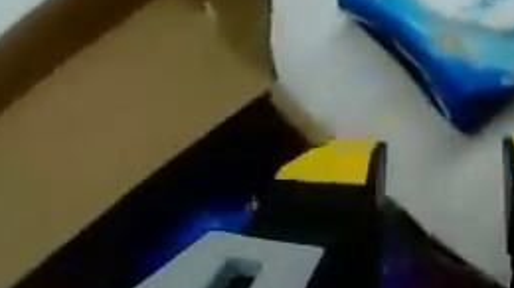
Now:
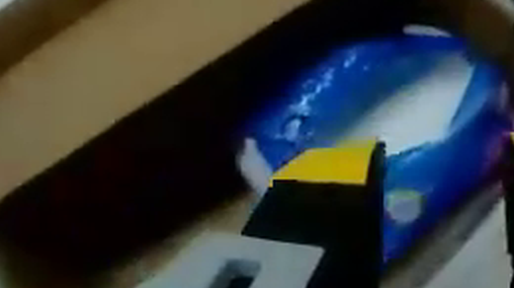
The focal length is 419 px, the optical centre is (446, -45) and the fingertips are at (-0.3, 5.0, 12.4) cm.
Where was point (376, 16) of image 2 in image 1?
[240, 174]
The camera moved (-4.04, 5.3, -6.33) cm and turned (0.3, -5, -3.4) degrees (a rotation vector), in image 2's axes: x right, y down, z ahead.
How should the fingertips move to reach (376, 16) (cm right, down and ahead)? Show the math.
Same point in image 1: (240, 174)
Lens distortion: too large to triangulate
Estimated depth ≈ 20.8 cm
Right of the camera = (x − centre x) × depth ÷ focal length = (376 − 446) × 20.8 ÷ 419 = -3.5 cm
Down from the camera = (y − centre y) × depth ÷ focal length = (16 − (-45)) × 20.8 ÷ 419 = 3.0 cm
From the fingertips = (right, down, depth) − fingertips = (-3.5, 3.0, 20.8) − (-0.3, 5.0, 12.4) = (-3.2, -2.0, 8.4) cm
Would closing now pinch that exact spot? no
